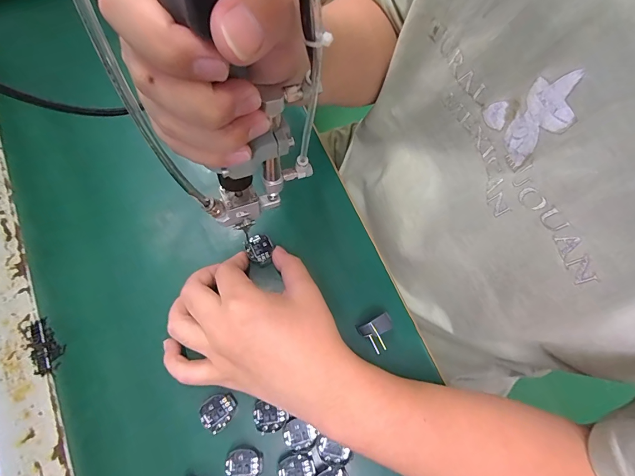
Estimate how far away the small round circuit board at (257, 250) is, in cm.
33.1
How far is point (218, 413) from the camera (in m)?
0.280
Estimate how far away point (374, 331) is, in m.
0.300
